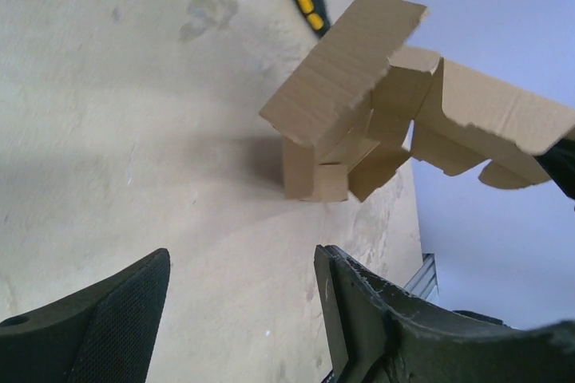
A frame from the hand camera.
Q1. If I wanted my jaws lined up with the box @ <494, 128>, how far would I slide sideways in centimetres?
A1. The lateral offset of the box @ <494, 128> from the gripper fingertips is 13.9 cm right.

Q2. how far forward along the gripper's axis is the box @ <494, 128> relative to the finger tips
Give it in centimetres.
A2. Projected onto the approach axis, the distance from the fingertips to the box @ <494, 128> comes to 7.7 cm.

